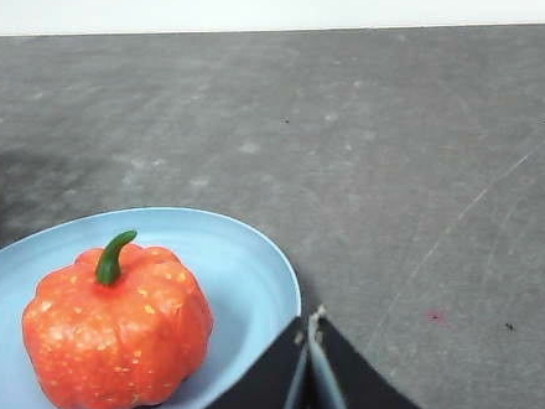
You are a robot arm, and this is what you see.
camera distance pixel (x=6, y=216) minus the pumpkin at (x=118, y=330) (m):
0.187
closest to lens, pixel (x=13, y=372) or pixel (x=456, y=248):
pixel (x=13, y=372)
camera-to-pixel (x=170, y=159) distance (m):
0.466
